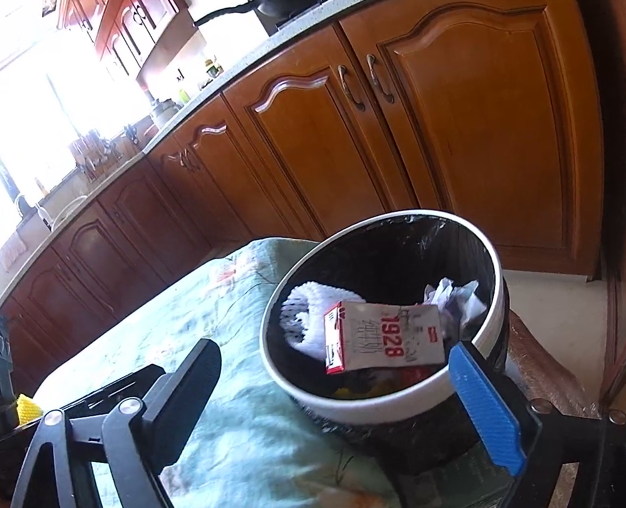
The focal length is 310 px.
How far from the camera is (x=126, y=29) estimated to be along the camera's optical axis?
45.39 inches

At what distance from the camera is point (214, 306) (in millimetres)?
379

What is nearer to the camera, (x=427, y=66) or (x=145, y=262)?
(x=427, y=66)

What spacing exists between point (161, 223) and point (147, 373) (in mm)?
1589

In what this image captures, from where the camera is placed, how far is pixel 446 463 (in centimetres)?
26.6

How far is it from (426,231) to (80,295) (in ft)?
5.477

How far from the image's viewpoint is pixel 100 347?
491mm

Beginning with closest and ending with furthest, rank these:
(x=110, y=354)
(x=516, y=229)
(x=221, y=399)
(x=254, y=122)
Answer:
(x=221, y=399)
(x=110, y=354)
(x=516, y=229)
(x=254, y=122)

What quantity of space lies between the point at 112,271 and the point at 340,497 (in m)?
1.641

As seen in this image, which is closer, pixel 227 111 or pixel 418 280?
pixel 418 280

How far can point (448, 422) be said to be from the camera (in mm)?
172

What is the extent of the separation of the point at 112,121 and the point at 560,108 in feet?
7.547

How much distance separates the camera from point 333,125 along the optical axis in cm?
69.5

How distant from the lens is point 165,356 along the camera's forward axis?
0.352 meters

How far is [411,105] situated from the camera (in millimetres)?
549

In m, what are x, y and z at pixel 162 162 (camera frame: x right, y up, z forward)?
(-0.763, 0.459, 1.382)

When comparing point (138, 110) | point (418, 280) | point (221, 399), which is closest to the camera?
point (221, 399)

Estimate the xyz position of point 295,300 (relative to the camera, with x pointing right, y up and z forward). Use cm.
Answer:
(-1.6, -4.1, 27.5)

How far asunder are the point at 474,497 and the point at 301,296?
0.985 feet

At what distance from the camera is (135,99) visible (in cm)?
179.0

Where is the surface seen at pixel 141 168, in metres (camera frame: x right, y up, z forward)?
(-0.936, 0.462, 1.443)

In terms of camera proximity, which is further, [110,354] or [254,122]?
[254,122]

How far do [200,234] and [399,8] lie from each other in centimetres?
156.6
